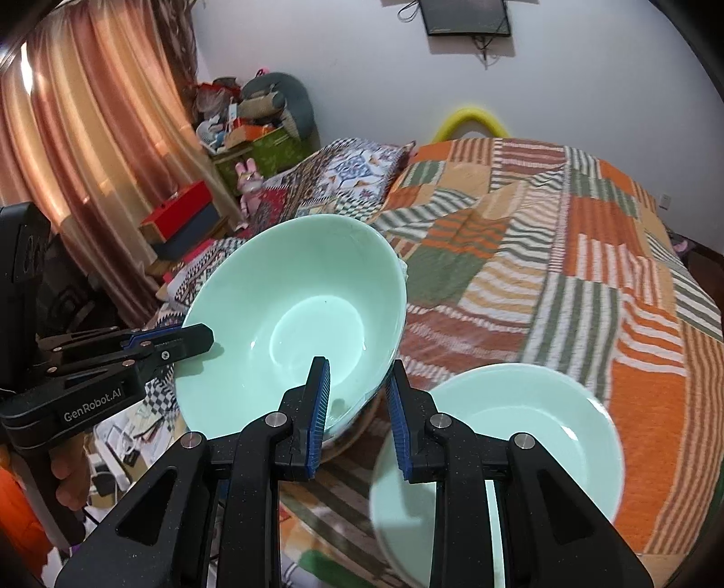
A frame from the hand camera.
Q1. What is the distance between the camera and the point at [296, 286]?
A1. 19.6 centimetres.

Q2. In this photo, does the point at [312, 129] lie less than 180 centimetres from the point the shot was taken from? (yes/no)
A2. Yes.

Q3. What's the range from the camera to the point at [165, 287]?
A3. 69.5 centimetres.

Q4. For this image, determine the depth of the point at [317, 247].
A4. 18.2 centimetres.

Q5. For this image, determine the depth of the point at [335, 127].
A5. 143.7 centimetres.

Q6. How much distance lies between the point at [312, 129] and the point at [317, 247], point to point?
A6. 157.1 centimetres.

